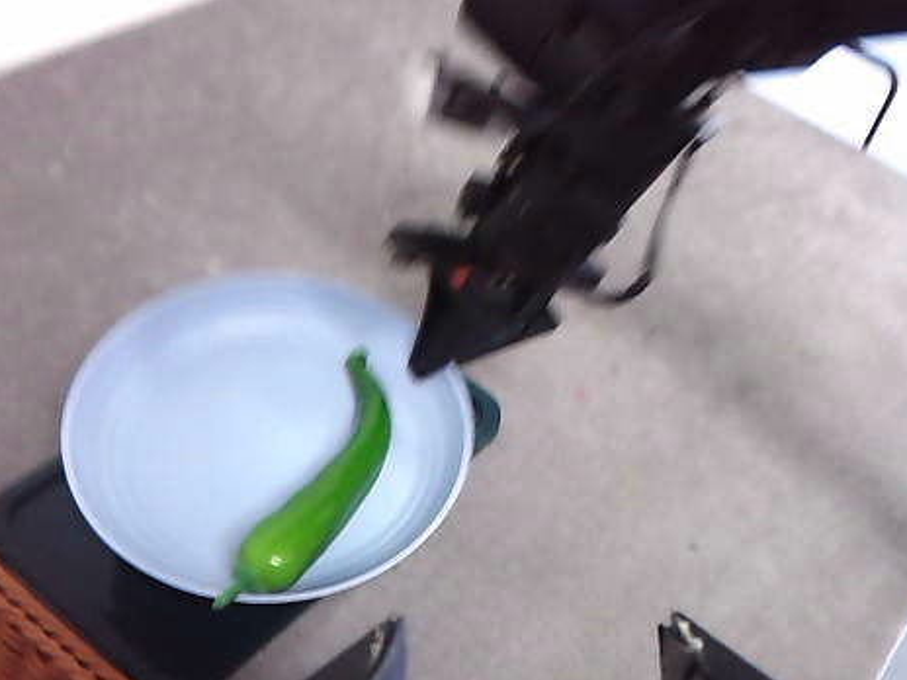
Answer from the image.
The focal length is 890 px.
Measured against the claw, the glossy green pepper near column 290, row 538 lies left.
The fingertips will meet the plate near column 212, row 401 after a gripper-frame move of 0.18m left, 0.07m down and 0.37m forward.
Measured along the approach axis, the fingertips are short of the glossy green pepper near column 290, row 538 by 0.28m.
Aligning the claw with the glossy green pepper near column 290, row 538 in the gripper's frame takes 0.12m left and 0.11m down.
